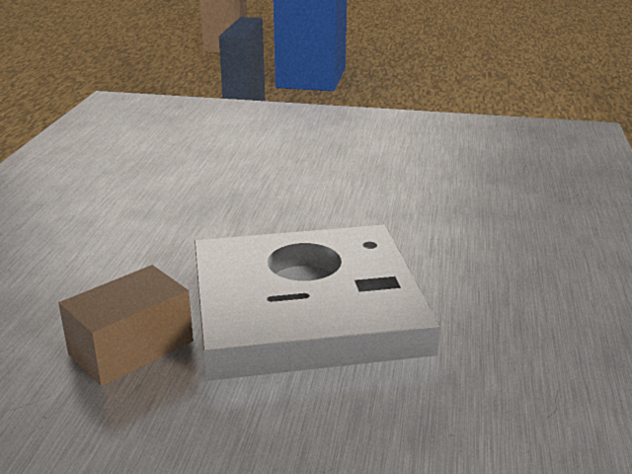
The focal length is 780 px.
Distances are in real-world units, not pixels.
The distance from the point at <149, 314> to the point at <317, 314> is 3 inches.
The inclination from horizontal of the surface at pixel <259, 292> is 0 degrees.
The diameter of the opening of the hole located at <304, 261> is 2 inches.
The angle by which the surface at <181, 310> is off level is 90 degrees.
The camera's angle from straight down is 61 degrees.
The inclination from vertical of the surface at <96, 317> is 90 degrees.
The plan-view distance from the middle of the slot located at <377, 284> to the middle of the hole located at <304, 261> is 2 inches.
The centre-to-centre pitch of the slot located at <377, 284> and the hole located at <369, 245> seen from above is 2 inches.
